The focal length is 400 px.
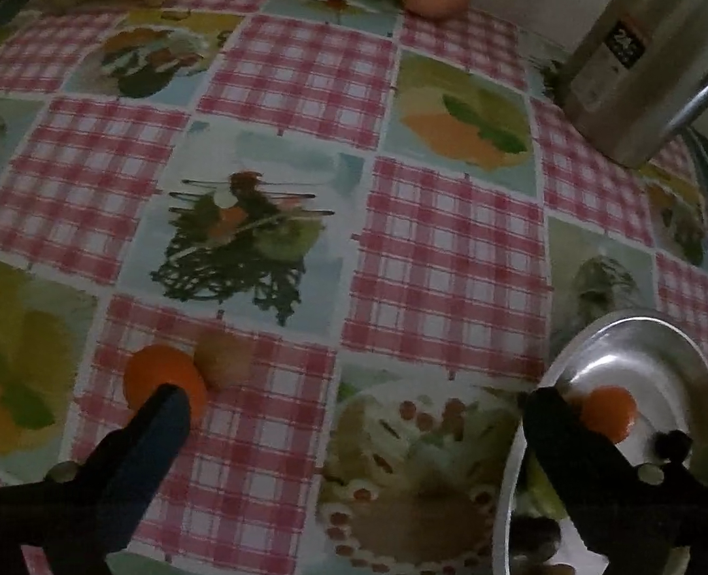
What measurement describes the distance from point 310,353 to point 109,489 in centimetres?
13.8

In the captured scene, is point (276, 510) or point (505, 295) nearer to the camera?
point (276, 510)

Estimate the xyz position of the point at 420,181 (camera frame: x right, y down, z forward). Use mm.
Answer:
(42, -67, 244)

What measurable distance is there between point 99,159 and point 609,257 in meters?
0.363

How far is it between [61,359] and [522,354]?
258 mm

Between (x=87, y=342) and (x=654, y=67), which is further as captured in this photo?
(x=654, y=67)

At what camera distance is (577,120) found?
299 mm

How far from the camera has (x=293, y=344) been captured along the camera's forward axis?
198 mm

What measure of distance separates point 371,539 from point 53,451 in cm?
16.9

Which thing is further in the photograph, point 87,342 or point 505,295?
point 505,295

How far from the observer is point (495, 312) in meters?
0.225

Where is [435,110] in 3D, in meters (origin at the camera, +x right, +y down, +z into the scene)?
(0.060, -0.128, 0.267)

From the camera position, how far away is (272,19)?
27.5 centimetres

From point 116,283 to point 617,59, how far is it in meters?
0.389

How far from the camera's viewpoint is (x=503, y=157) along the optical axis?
26.6 centimetres

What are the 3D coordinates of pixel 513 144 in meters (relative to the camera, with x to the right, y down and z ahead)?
(0.120, -0.106, 0.272)

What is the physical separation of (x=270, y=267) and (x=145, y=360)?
0.083 meters

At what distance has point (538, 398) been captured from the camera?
0.098m

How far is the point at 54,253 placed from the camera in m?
0.185

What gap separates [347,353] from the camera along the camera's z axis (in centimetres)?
20.1

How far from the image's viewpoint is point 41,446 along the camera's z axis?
0.151m
